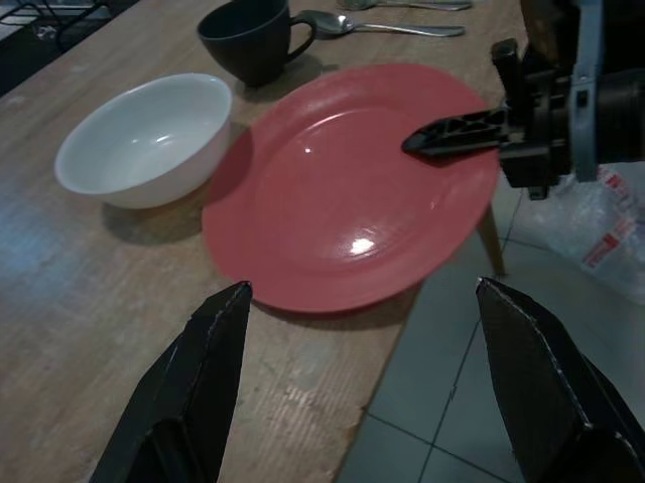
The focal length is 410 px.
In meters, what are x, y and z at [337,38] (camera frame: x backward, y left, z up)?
(-0.492, -0.010, 0.251)

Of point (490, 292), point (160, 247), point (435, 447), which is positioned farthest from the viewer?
point (435, 447)

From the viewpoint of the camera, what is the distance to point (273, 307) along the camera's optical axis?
26.5 centimetres

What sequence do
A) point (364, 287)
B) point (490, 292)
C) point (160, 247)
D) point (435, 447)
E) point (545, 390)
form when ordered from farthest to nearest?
1. point (435, 447)
2. point (160, 247)
3. point (364, 287)
4. point (490, 292)
5. point (545, 390)

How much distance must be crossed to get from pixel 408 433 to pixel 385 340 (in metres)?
0.684

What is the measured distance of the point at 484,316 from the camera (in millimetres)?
106

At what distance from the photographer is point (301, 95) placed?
38.3 centimetres

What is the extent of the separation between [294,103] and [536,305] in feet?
1.101

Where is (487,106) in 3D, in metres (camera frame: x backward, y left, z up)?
(-0.334, -0.131, 0.114)

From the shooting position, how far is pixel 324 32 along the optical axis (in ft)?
1.664

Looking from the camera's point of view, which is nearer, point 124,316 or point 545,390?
point 545,390

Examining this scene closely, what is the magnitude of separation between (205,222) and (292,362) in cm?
14.6

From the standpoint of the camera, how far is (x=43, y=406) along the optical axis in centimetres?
26.6

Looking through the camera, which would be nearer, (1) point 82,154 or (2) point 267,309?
(2) point 267,309

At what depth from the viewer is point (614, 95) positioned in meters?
0.213

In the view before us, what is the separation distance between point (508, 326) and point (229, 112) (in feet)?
1.069

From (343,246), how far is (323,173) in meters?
0.079

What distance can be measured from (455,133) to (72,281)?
0.323 m

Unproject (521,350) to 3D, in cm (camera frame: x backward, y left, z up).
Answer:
(-8.4, -4.0, -2.2)

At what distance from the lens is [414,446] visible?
2.663 feet

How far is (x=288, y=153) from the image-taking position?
0.358 metres

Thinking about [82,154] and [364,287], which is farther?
[82,154]

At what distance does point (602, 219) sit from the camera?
915 millimetres
